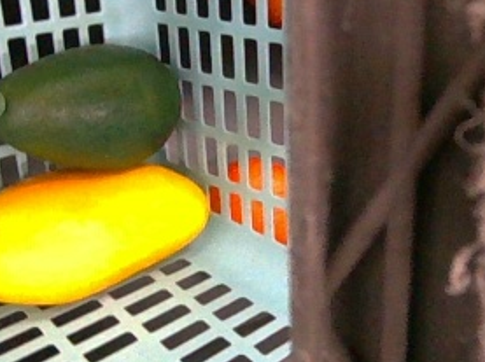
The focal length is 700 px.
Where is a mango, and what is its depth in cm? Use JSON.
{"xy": [74, 231], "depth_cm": 29.4}
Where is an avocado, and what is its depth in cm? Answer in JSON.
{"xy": [84, 104], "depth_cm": 29.4}
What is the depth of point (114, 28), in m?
0.339
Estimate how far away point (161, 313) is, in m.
0.296
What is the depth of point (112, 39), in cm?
34.1
